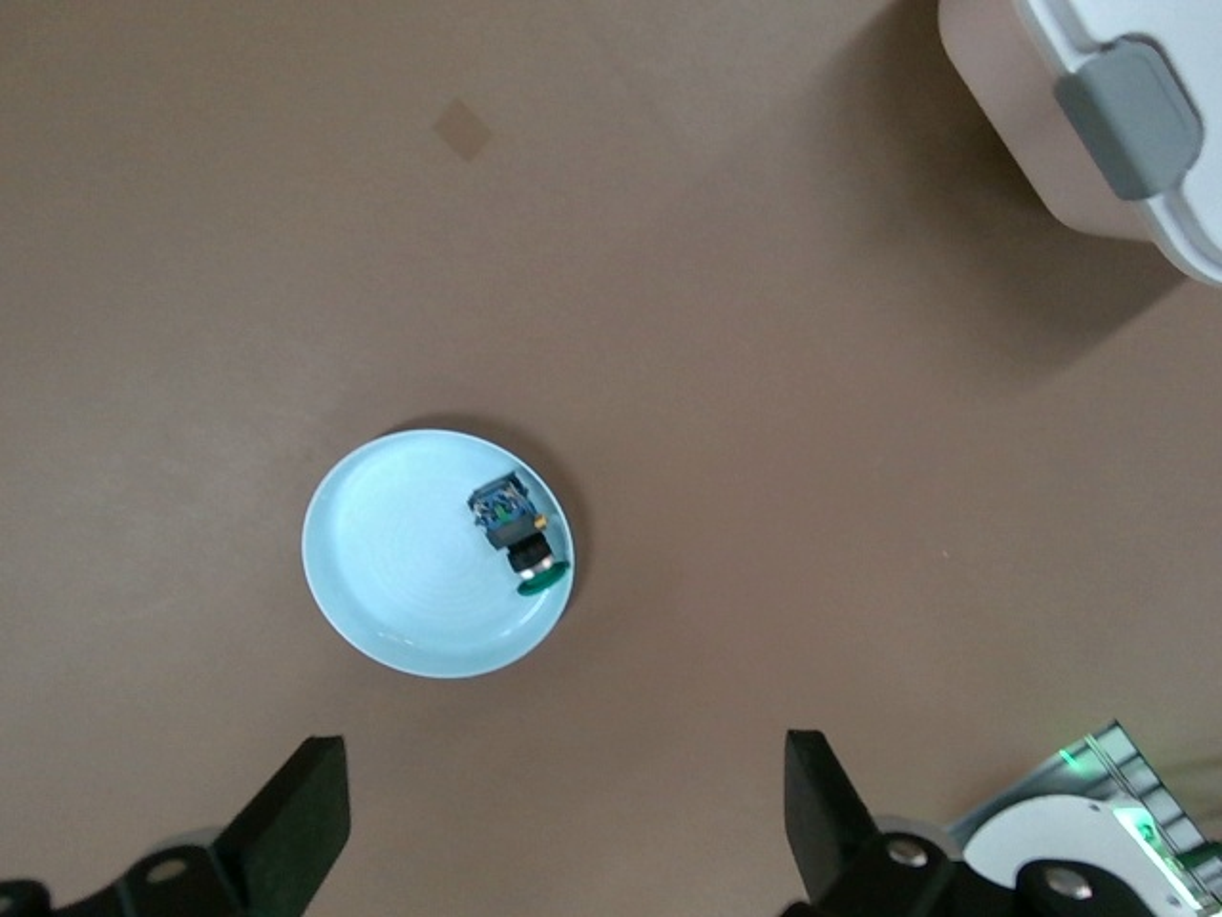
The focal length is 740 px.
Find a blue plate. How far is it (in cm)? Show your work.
Pixel: (411, 612)
Edges: (302, 554), (573, 554)
Size in pixels = 573 - 302 = 271 px
Physical size ~ 18.5 cm
Depth = focal length * physical size / size in pixels = 740 * 18.5 / 271 = 50.5 cm
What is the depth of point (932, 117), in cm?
44.5
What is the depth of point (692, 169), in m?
0.451
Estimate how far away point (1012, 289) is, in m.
0.477
